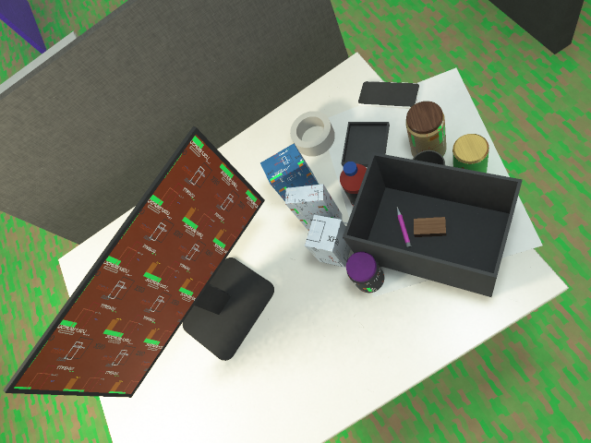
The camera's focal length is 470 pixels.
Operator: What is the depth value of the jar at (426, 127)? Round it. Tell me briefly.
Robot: Roughly 1.02 meters.
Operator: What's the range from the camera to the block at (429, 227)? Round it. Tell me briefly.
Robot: Looks like 1.08 meters.
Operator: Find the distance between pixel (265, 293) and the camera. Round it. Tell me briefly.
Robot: I'd say 1.16 meters.
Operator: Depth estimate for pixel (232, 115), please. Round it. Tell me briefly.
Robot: Roughly 1.48 meters.
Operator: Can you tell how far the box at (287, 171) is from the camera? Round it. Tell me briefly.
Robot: Approximately 1.09 meters.
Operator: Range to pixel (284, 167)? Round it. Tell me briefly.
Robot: Somewhere near 1.09 meters.
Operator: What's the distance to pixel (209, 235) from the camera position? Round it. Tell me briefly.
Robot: About 0.98 meters.
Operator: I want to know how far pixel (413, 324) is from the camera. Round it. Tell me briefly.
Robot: 1.04 meters.
